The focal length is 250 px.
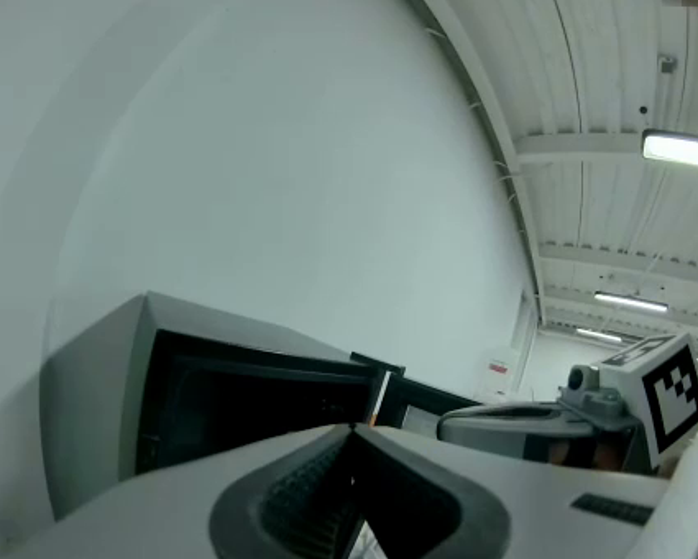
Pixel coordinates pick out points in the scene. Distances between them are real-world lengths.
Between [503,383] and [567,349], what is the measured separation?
4.482 metres

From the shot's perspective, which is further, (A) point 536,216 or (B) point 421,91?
(A) point 536,216

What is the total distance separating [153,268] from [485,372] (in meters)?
2.664

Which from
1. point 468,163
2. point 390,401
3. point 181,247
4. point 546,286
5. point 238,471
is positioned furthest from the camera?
point 546,286

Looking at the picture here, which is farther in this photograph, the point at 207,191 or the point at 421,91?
the point at 421,91

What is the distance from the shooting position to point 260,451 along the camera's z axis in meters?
0.071

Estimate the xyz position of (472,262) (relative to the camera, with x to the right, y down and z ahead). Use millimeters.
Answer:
(843, -129, 1611)

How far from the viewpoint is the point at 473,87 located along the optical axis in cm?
137.6

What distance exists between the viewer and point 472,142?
58.56 inches

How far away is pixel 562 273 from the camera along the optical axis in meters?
3.414

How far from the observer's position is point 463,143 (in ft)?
4.573

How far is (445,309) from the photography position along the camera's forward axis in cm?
139.0

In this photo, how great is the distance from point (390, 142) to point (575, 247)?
3.442m

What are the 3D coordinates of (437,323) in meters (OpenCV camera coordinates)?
(0.498, 0.239, 1.331)

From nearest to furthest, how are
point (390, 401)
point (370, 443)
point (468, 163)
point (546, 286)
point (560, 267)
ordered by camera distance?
point (370, 443)
point (390, 401)
point (468, 163)
point (560, 267)
point (546, 286)

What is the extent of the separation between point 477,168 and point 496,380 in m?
1.915

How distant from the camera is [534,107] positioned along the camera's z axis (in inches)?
54.97

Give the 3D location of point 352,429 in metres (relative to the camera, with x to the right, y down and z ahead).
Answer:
(0.002, 0.067, 0.099)

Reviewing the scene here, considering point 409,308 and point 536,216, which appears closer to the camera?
point 409,308

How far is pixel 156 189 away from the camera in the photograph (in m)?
0.426

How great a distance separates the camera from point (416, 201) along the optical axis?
1064 mm

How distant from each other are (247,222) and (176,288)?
0.736 feet

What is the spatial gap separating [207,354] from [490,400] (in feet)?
8.571
